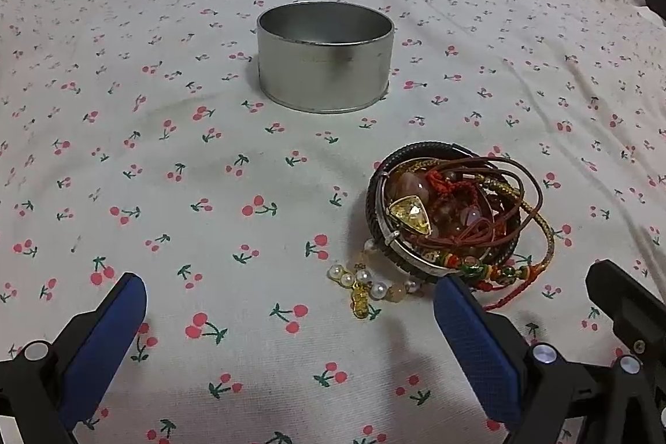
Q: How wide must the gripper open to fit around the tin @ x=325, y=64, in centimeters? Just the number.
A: 9.1
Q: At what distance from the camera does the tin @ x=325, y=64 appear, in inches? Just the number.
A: 8.3
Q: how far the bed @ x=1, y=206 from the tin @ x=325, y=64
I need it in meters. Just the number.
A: 0.246
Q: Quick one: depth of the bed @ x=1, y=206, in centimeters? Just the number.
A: 19.5
